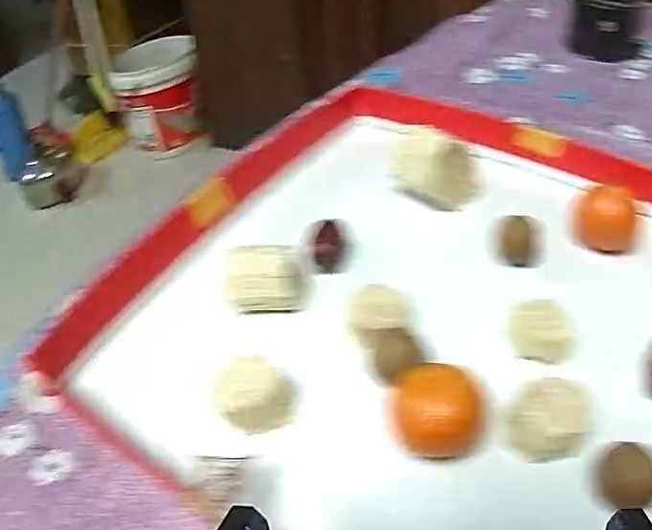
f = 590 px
The depth of pixel <215, 23> is 1.58 m.
The distance between the lens and pixel <47, 70> is 2.94 m.
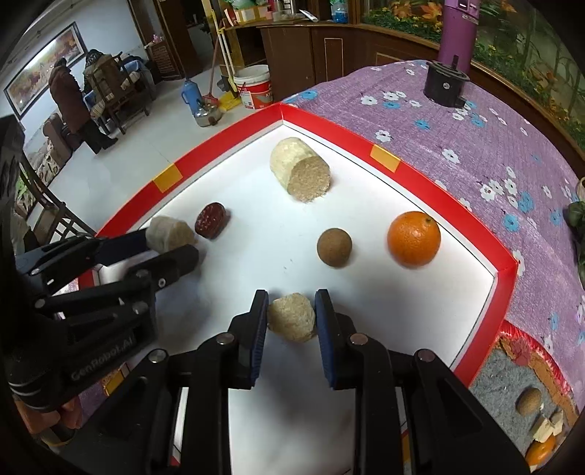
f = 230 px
The depth of pixel <153, 151> is 1.56 m.
The distance between the lens and pixel <305, 152> is 0.14 m.
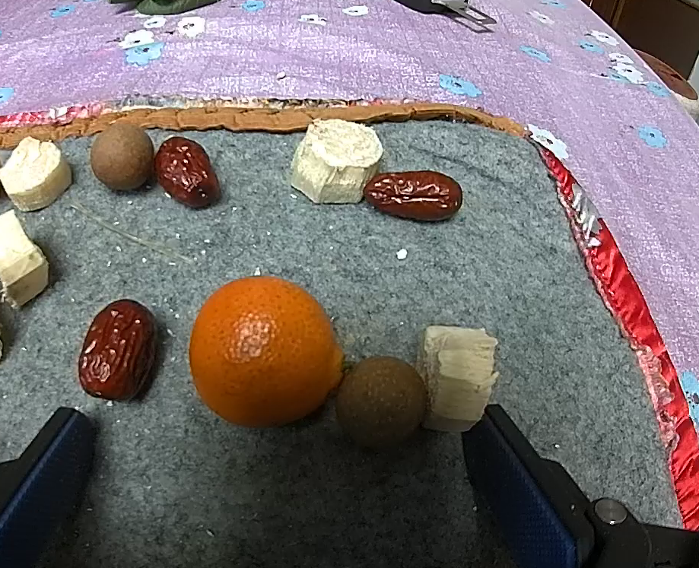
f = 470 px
The depth of pixel <343, 305> is 0.14 m.
The distance between the lens and pixel <410, 312> is 0.14 m.
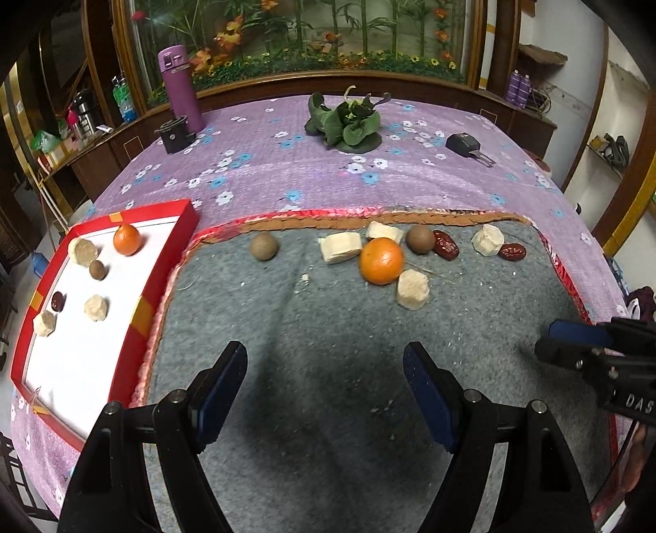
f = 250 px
The depth of pixel <227, 438> is 0.12 m.
The distance between the lens and pixel <279, 291> is 0.19 m.
